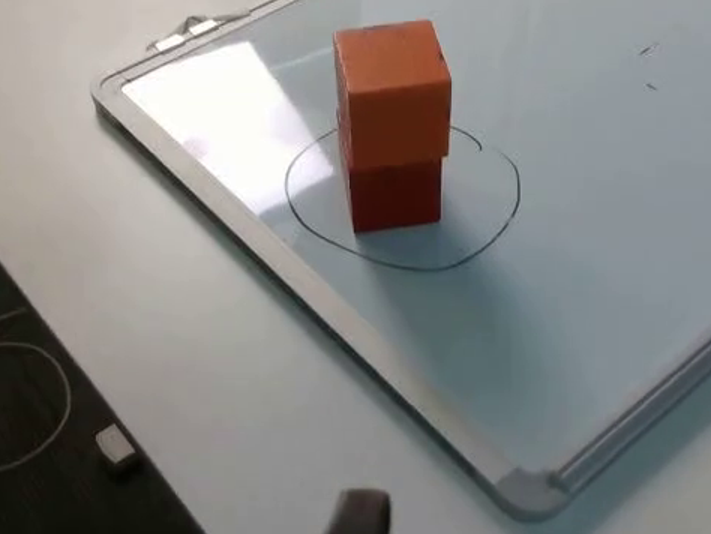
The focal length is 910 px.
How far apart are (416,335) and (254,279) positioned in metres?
0.098

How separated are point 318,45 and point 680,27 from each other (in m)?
0.247

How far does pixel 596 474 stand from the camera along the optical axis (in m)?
0.422

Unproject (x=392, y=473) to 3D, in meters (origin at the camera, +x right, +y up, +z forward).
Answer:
(0.017, -0.098, 0.428)

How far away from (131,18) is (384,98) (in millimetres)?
302

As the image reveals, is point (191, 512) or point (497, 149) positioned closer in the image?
point (191, 512)

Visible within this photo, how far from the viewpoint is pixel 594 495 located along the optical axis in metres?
0.418

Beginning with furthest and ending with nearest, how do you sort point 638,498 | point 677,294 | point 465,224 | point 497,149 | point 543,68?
point 543,68, point 497,149, point 465,224, point 677,294, point 638,498

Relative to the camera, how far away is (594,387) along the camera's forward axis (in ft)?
1.476

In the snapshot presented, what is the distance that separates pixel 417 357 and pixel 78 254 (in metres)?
0.203

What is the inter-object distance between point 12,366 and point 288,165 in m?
1.185

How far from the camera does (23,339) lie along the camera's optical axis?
5.317ft

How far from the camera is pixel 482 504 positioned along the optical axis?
417mm

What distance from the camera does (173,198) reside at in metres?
0.550

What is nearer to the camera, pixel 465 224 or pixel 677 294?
pixel 677 294

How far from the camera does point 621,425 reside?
43.6 cm

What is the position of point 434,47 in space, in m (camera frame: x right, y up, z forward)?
(0.039, 0.108, 0.458)

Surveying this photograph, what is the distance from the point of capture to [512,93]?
23.35 inches

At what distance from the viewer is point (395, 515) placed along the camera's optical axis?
1.357ft

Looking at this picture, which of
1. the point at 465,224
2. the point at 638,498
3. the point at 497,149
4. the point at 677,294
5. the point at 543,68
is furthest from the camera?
the point at 543,68

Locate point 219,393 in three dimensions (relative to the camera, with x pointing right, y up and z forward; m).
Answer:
(-0.068, -0.064, 0.459)

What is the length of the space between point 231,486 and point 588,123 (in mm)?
316
